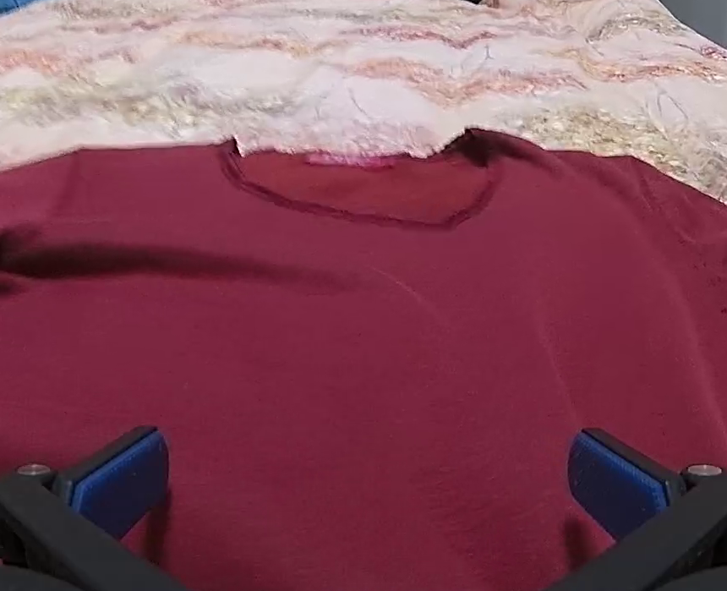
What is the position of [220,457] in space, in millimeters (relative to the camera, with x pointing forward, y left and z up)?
(188, 45, -51)

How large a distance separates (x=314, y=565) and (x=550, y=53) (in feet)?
2.512

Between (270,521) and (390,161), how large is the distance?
29.1 cm

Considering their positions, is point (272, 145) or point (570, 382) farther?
point (272, 145)

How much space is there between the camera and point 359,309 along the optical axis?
0.258 metres

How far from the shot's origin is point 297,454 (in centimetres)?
19.2

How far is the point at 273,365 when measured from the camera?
0.735ft

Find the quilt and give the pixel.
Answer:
[362,57]

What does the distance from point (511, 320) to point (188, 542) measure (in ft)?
0.500

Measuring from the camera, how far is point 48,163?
363mm

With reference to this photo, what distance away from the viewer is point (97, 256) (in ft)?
0.905

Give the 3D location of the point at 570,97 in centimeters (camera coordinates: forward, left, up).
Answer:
(57.7, -20.5, 19.5)

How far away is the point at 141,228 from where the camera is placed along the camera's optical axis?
0.971 feet

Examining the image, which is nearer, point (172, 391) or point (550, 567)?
point (550, 567)

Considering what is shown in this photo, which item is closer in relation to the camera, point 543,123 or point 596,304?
point 596,304

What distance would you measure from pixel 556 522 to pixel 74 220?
0.840ft

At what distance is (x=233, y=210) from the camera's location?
13.33 inches

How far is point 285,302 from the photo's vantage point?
26.5 cm
